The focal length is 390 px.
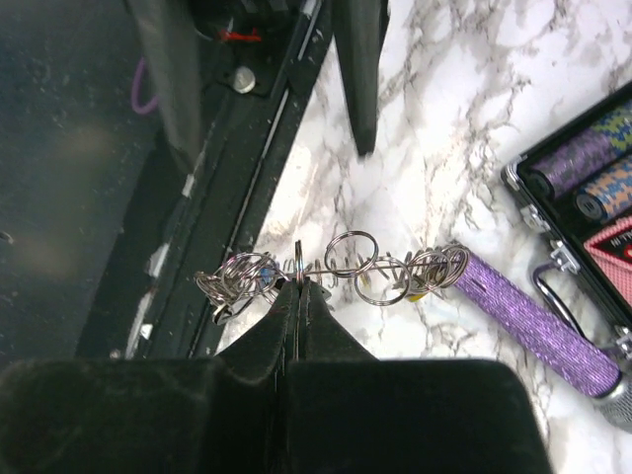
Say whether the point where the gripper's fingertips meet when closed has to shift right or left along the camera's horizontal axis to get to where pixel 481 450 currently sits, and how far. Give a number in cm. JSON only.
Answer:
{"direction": "right", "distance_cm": 1.9}

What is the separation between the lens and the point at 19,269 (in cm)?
44.6

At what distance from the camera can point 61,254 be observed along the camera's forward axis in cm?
44.3

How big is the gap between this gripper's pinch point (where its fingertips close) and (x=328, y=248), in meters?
0.264

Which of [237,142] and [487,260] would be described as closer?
[487,260]

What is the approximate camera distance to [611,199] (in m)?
0.347

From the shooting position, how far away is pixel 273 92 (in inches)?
17.41

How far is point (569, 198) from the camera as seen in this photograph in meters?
0.381

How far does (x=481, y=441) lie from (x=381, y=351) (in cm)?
38.6

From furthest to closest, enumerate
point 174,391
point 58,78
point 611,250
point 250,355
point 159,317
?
point 58,78 → point 159,317 → point 611,250 → point 250,355 → point 174,391

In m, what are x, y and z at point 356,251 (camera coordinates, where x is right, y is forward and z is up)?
(0.041, 0.412, -0.013)

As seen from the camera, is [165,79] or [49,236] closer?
[165,79]

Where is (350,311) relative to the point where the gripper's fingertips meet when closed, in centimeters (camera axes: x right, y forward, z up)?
(3.9, 25.8, -5.6)

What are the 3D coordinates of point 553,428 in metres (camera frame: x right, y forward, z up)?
(0.231, 0.377, -0.186)

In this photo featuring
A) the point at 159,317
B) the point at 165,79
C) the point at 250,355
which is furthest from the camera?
the point at 159,317

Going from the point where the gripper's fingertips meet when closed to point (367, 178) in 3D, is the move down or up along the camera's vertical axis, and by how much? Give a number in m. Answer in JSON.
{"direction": "up", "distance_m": 0.085}

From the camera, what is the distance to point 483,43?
42.2cm

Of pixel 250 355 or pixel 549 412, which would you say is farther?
pixel 549 412

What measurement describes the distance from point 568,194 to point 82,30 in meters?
0.582

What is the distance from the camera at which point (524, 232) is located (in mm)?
398

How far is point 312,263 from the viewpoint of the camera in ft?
1.362

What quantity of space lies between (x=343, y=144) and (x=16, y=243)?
39.8 cm

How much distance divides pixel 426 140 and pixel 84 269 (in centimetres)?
40.8

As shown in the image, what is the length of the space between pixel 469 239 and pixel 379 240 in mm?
93

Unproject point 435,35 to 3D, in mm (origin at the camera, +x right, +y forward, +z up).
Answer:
(131, 428, 227)

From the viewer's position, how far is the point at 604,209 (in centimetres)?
34.9

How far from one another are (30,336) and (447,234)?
0.479 metres
